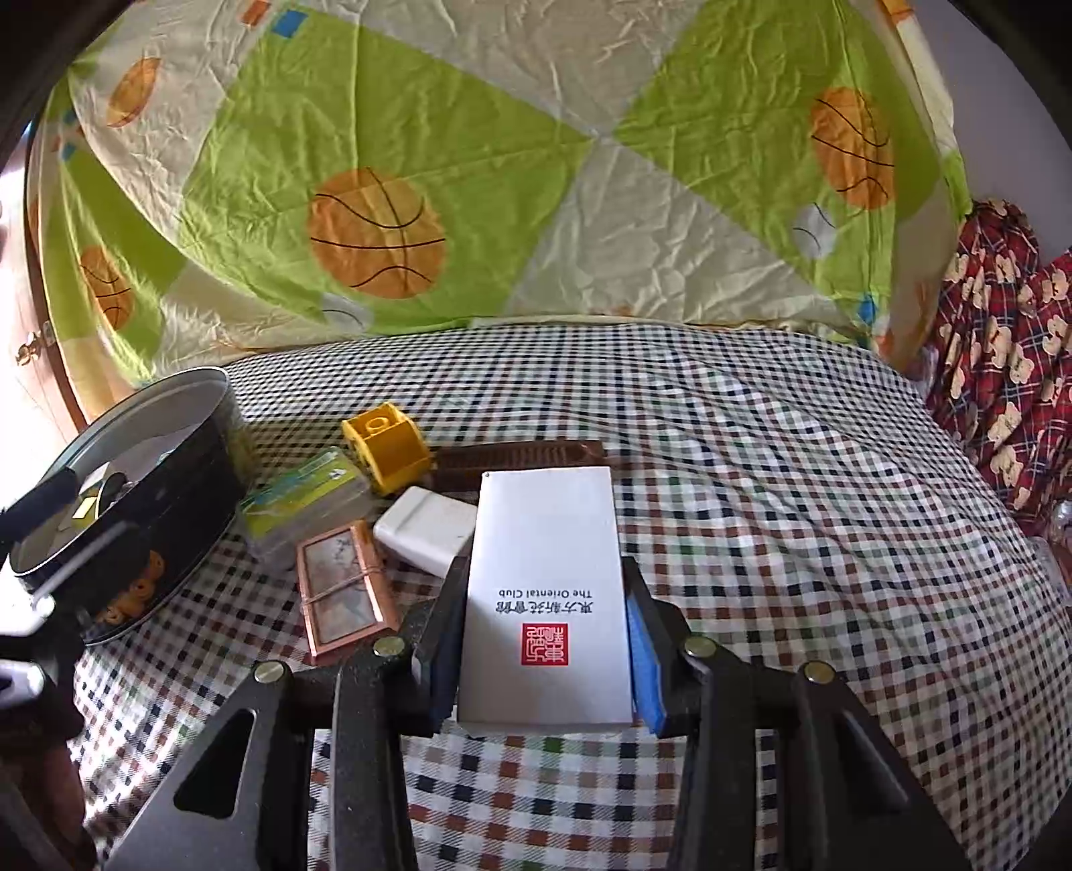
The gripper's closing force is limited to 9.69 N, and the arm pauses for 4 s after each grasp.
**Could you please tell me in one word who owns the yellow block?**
Unknown

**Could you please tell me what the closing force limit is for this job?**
The closing force is limited to 9.69 N.

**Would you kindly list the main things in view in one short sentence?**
I can see a white box held in a gripper, a dark round tin, a yellow block, a clear container with a green and yellow label, a copper-edged case, a smaller white item, a long brown object and some patterned fabrics.

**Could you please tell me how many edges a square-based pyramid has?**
Eight edges

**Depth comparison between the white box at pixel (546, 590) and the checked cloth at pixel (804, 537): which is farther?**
the checked cloth

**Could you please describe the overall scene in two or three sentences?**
A black gripper is holding a white box above a surface covered with checked cloth. Several small items and a dark round tin sit to the left, while the right side of the cloth is mostly clear. A green and cream fabric with basketballs on it hangs behind, and a red plaid fabric with bears is at the right.

